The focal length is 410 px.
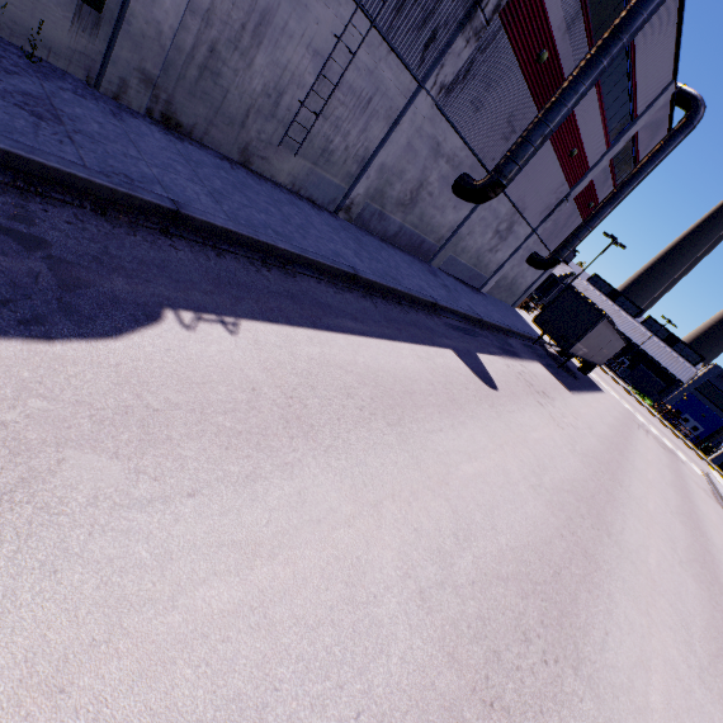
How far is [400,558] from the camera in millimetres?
4338

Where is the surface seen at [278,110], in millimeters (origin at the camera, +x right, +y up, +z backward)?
(-2282, 6897, -11263)

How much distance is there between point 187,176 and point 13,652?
8.11 metres

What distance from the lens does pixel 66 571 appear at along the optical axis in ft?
8.07

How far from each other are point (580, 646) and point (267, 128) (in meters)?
13.1

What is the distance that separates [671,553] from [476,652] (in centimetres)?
1036

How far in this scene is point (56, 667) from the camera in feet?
6.99

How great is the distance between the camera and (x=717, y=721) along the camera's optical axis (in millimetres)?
5995

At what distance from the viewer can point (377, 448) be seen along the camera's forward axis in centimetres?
566

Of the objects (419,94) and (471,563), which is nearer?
(471,563)

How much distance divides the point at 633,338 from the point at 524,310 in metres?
36.6

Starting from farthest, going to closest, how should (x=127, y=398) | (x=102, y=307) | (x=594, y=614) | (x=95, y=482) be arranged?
1. (x=594, y=614)
2. (x=102, y=307)
3. (x=127, y=398)
4. (x=95, y=482)

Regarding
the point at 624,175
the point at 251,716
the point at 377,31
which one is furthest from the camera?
the point at 624,175

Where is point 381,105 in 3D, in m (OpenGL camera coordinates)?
(0.64, 8.14, -13.03)

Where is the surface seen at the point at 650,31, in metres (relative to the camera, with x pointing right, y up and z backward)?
(12.83, 14.66, -18.22)

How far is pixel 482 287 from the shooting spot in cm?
2809

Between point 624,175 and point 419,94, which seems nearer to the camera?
point 419,94

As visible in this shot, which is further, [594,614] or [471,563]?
[594,614]

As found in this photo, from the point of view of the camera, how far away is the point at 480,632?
4278mm

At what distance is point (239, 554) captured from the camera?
3.23m

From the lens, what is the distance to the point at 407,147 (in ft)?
49.2

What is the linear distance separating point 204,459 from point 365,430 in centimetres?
259

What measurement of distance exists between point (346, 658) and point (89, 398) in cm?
298
